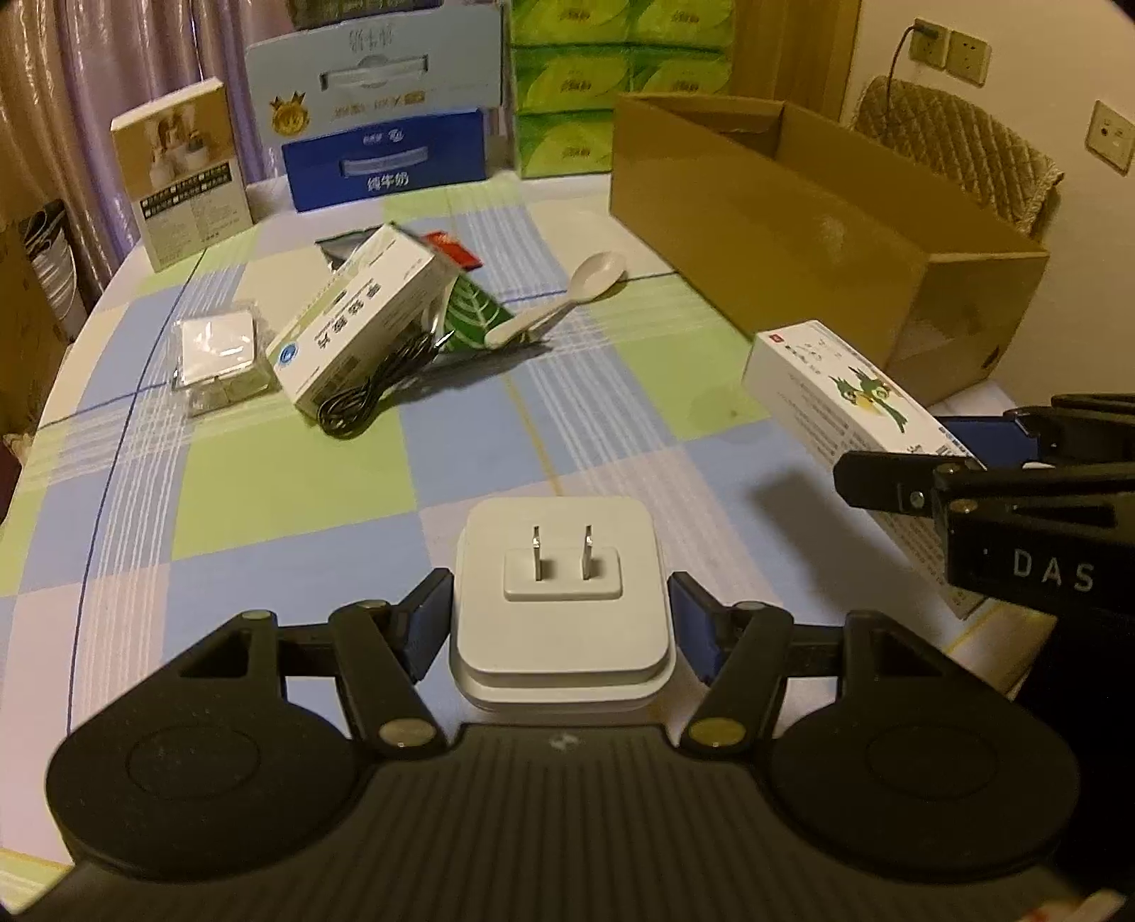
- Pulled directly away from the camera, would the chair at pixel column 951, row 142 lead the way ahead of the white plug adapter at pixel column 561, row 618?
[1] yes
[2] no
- [1]
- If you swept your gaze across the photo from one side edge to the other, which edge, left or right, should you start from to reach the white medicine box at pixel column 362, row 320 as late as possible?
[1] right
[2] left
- [1]
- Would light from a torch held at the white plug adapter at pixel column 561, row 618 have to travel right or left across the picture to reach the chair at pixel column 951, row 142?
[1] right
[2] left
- [1]
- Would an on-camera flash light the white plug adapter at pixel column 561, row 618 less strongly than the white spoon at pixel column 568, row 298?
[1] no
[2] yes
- [1]
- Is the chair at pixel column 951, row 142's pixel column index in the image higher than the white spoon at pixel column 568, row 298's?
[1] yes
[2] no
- [1]
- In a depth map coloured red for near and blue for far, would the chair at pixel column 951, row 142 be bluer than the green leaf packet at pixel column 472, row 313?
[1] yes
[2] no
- [1]
